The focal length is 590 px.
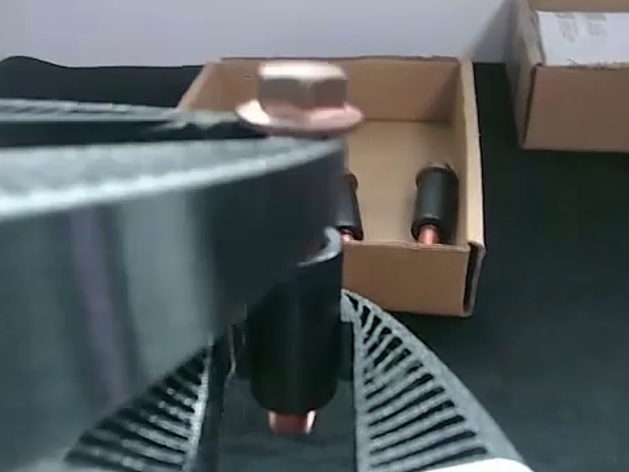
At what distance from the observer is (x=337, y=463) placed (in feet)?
0.695

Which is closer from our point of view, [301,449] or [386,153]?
[301,449]

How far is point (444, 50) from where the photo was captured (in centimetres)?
39.8

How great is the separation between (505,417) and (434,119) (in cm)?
18.8

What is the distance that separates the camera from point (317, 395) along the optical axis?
0.406 feet

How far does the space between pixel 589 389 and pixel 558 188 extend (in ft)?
0.405

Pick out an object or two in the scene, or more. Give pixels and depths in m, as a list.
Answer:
- sleeve [296,322]: 0.114 m

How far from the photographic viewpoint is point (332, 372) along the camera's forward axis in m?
0.124

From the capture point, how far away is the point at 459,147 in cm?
30.7

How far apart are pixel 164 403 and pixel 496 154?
28.6 cm

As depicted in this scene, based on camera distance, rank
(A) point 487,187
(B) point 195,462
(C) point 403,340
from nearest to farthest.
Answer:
(B) point 195,462
(C) point 403,340
(A) point 487,187

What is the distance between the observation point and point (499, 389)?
0.227 metres

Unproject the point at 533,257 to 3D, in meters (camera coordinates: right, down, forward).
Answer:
(0.101, 0.010, 0.277)

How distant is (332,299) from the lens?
116 millimetres

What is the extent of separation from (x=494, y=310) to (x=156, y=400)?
0.624 ft

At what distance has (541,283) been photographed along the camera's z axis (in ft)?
0.870

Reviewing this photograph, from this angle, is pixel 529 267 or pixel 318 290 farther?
pixel 529 267

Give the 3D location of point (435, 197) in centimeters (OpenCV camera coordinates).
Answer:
(5.7, -1.8, 27.8)
